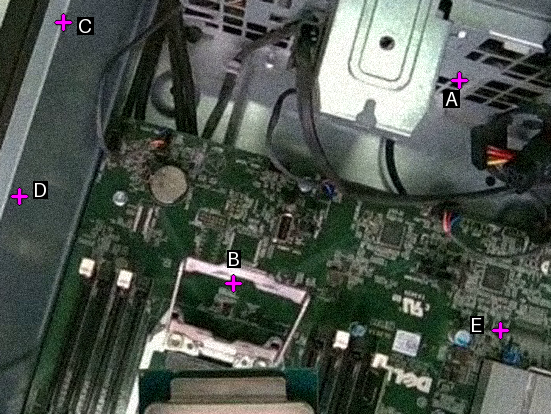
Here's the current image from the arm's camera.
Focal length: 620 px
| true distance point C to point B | 18.1 cm. |
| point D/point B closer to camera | Point D. |
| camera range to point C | 18.6 cm. |
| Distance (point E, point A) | 13.3 cm. |
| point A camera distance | 33.3 cm. |
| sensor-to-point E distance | 34.4 cm. |
